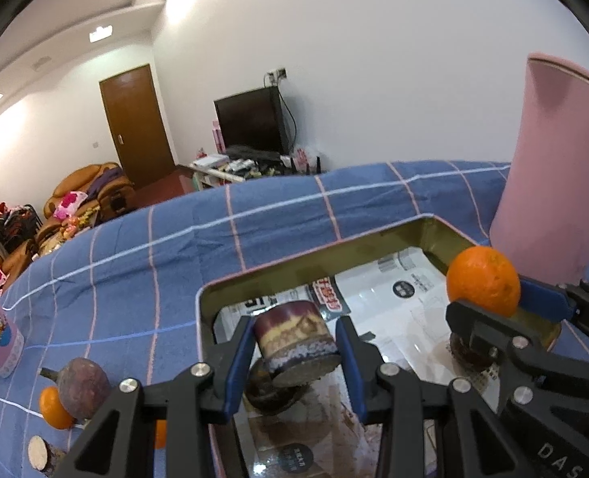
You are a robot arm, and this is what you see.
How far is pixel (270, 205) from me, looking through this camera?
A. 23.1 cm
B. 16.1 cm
A.
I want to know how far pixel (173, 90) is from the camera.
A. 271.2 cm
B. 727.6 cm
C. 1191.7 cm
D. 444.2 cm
A.
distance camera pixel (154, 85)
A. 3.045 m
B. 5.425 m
A.
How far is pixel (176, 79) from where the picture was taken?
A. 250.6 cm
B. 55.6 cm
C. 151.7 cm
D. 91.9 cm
A.
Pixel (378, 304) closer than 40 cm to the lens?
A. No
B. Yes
B.
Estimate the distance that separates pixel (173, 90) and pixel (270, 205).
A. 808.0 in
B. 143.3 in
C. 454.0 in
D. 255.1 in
B.
